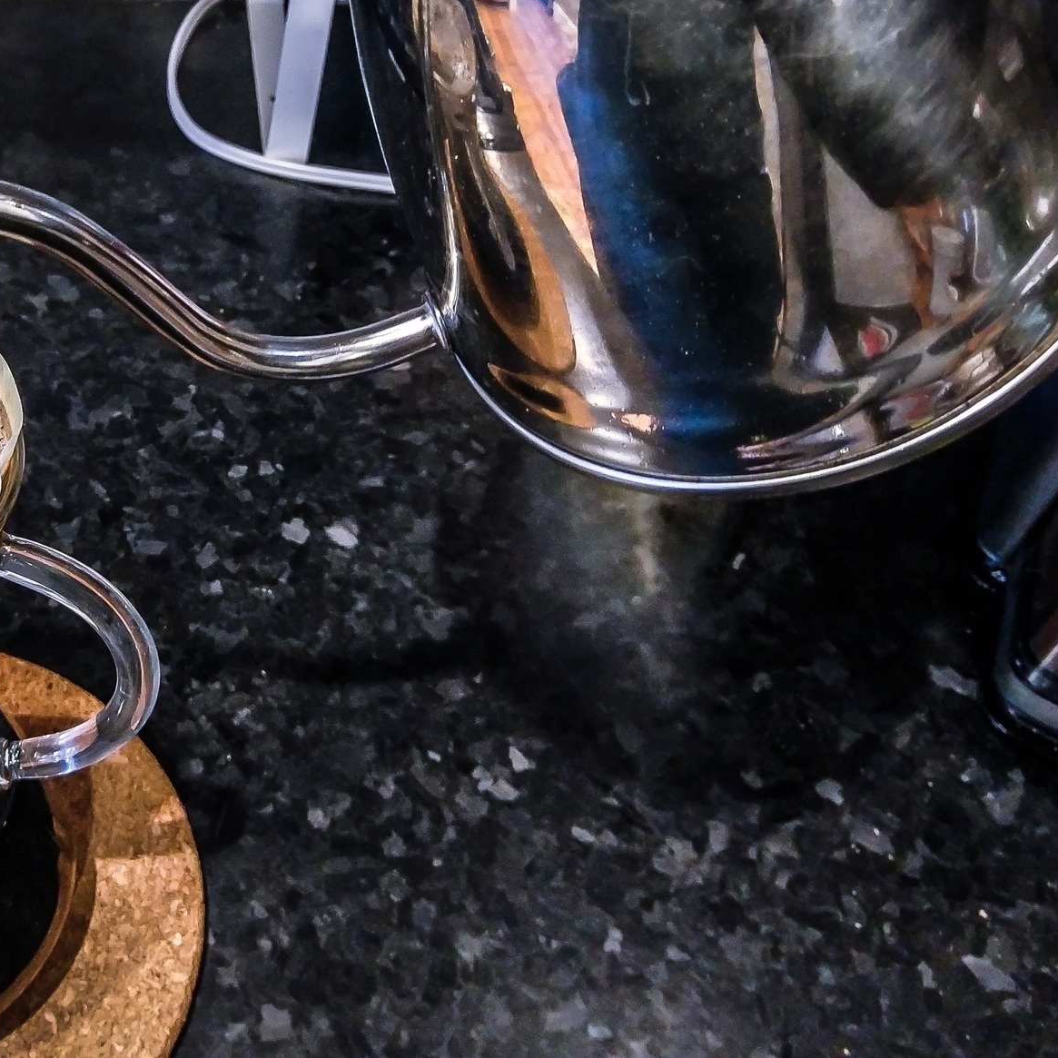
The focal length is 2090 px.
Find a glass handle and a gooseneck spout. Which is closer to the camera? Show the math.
Glass handle: pixel (121, 648), depth ~ 55.6 cm
Gooseneck spout: pixel (96, 268), depth ~ 48.8 cm
Depths: 48.8 < 55.6
Closer to the camera: gooseneck spout
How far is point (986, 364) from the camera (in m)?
0.445
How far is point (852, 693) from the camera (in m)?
0.700
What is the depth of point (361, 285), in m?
0.793
